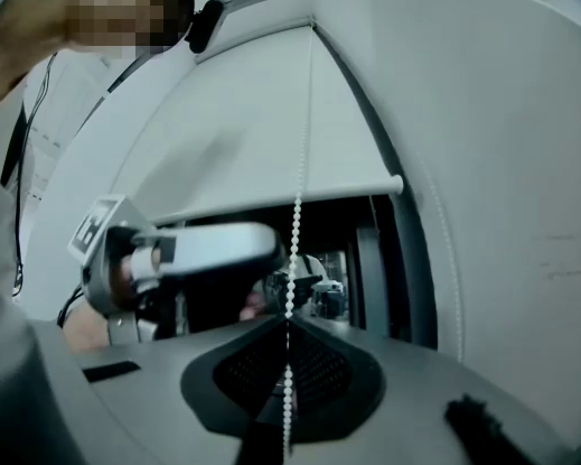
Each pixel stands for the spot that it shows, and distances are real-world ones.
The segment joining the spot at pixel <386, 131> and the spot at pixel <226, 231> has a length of 30.1 cm.
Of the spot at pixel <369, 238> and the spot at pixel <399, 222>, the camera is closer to the spot at pixel <399, 222>.
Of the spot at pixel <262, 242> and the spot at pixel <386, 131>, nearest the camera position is the spot at pixel <262, 242>.
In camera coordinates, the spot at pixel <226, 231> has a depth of 10.8 cm.
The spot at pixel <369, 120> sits 25.9 cm from the camera.
